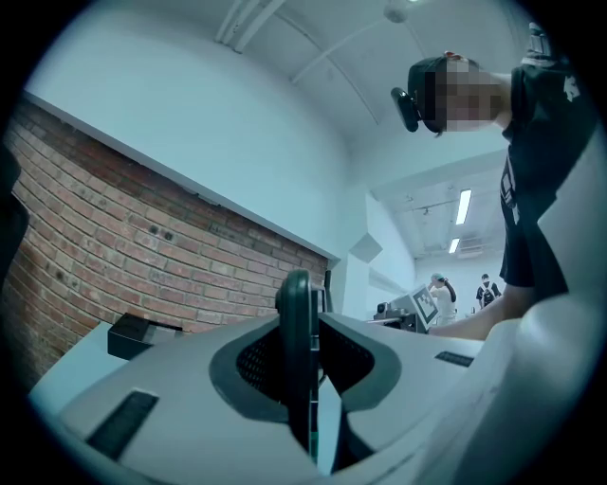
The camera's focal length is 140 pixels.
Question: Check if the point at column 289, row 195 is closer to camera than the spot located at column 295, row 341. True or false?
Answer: False

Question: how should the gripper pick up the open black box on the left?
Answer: Grip it gently by one side wall and keep it level so anything inside doesn't spill.

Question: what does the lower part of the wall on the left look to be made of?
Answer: Reddish brick with mortar

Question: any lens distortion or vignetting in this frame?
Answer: Yes, strong fisheye distortion with dark corners

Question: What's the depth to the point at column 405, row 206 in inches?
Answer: 106.4

